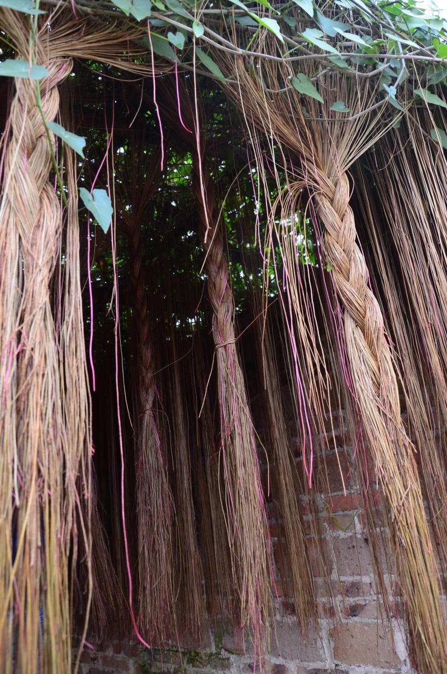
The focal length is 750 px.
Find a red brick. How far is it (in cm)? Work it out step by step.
Pixel: (363, 644)
Edge pixels: (331, 636), (398, 658)
Apparent span = √((398 - 331)² + (658 - 636)²) = 71 px
True span ≈ 20.8 cm
Distance = focal length × true span / apparent span = 750 × 20.8 / 71 = 219.7 cm
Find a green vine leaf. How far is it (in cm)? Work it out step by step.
Pixel: (98, 206)
Edge pixels: (84, 187), (109, 226)
Apparent span = √((109 - 84)² + (226 - 187)²) = 46 px
True span ≈ 9.1 cm
Distance = focal length × true span / apparent span = 750 × 9.1 / 46 = 148.4 cm
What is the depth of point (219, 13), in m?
1.61
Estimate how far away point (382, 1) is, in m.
1.80
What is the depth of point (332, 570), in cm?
228.6
